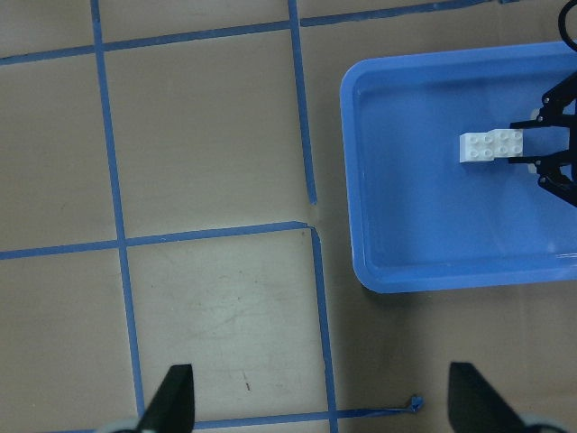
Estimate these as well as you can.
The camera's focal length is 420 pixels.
true distance the point at [361, 339] to the point at [326, 112]	27.9cm
estimated depth of the point at [458, 29]	49.1cm
the point at [285, 59] depth from viewpoint	50.1cm
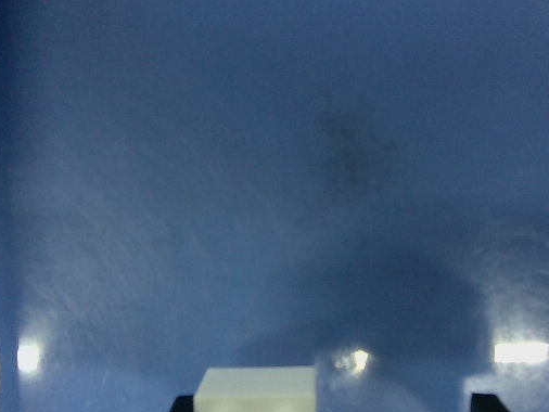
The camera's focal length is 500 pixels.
true distance the point at [63, 104] to the point at [428, 410]	14.8cm
estimated depth of the point at [513, 86]	14.6cm
the point at [63, 104] depth from viewpoint	15.7cm
